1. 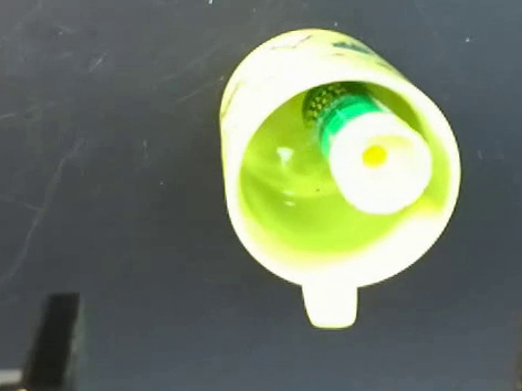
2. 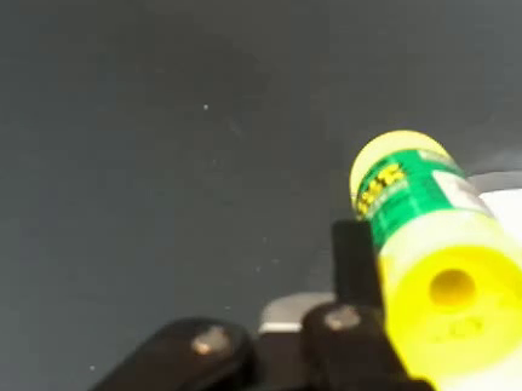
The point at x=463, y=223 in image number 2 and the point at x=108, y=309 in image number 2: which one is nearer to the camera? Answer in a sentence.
The point at x=463, y=223 in image number 2 is closer.
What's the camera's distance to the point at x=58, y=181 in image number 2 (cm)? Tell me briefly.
About 33.4 centimetres.
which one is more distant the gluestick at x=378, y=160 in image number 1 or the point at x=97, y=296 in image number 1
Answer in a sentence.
I think the point at x=97, y=296 in image number 1.
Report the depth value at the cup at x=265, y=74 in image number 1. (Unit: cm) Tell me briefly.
Approximately 32.5 centimetres.
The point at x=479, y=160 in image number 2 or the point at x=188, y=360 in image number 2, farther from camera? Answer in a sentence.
That would be the point at x=479, y=160 in image number 2.
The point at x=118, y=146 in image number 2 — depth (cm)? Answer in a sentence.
The point at x=118, y=146 in image number 2 sits about 32.7 centimetres away.
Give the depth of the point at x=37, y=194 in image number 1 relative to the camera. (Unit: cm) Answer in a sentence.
The point at x=37, y=194 in image number 1 sits about 39.9 centimetres away.
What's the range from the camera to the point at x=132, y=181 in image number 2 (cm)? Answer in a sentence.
Its depth is about 33.2 centimetres.
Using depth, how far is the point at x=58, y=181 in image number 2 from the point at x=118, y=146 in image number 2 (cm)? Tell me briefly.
roughly 2.7 centimetres
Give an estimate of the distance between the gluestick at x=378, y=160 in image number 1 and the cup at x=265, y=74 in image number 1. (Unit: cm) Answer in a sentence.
I'd say 6.7 centimetres.
